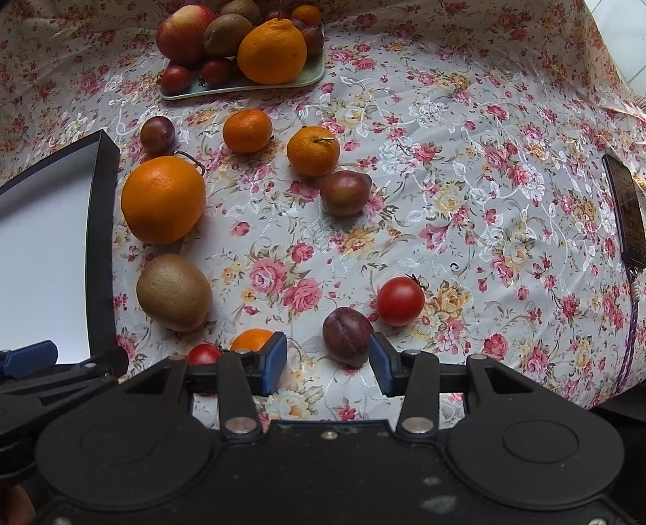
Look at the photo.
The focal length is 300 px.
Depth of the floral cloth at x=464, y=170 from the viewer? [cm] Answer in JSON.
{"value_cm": 25.2}
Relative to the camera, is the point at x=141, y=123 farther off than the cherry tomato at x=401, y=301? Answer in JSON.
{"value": true}
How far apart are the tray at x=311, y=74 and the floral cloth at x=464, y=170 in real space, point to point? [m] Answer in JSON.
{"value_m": 0.180}
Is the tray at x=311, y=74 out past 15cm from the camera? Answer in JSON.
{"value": true}
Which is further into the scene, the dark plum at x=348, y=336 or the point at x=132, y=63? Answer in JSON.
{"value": "point at x=132, y=63"}
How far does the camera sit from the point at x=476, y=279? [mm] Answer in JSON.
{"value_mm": 230}
